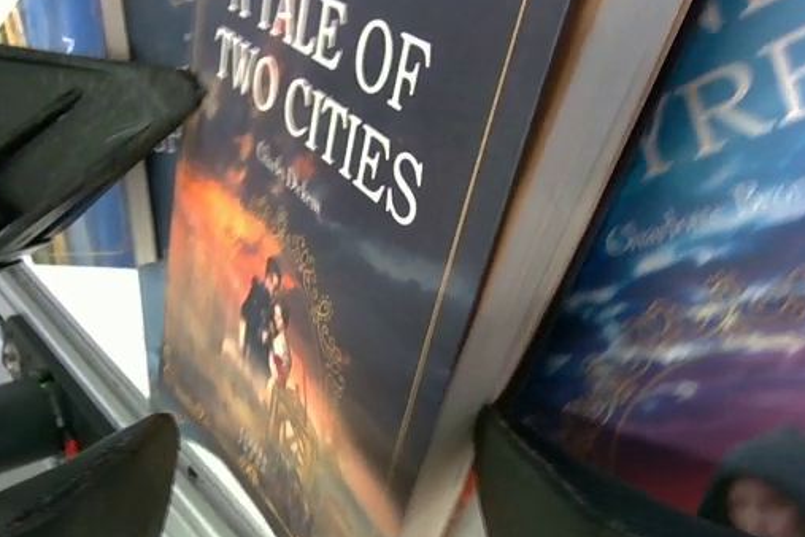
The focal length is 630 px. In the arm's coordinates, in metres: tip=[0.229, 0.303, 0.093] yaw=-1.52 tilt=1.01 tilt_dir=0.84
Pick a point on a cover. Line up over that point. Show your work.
Cover: at (693, 369)
Spot straight below the gripper: (365, 410)
Error right in the image ≈ 0.067 m
Error up in the image ≈ 0.020 m
Image right, in the arm's axes = (cos(yaw), sin(yaw)) = (cos(-1.52), sin(-1.52)) = (0.051, -0.999)
Image up, in the arm's axes = (-sin(yaw), cos(yaw)) = (0.999, 0.051)
Move = error right · image right + error up · image up = 0.067 · (0.051, -0.999) + 0.020 · (0.999, 0.051) = (0.023, -0.066) m
Target = tip + move = (0.229, 0.303) + (0.023, -0.066) = (0.252, 0.237) m
Distance to move = √(0.023² + (-0.066)²) = 0.070 m
Lined up to begin with (within 0.02 m)? 0.070 ≥ 0.02, so no
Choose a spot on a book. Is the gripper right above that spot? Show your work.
Book: at (61, 16)
Spot straight below the gripper: (365, 410)
Error right in the image ≈ -0.208 m
Error up in the image ≈ 0.135 m
Image right, in the arm's axes = (cos(yaw), sin(yaw)) = (cos(-1.52), sin(-1.52)) = (0.051, -0.999)
Image up, in the arm's axes = (-sin(yaw), cos(yaw)) = (0.999, 0.051)
Move = error right · image right + error up · image up = -0.208 · (0.051, -0.999) + 0.135 · (0.999, 0.051) = (0.124, 0.215) m
Target = tip + move = (0.229, 0.303) + (0.124, 0.215) = (0.353, 0.518) m
Distance to move = √(0.124² + 0.215²) = 0.248 m
Lined up (within 0.02 m)? 0.248 ≥ 0.02, so no
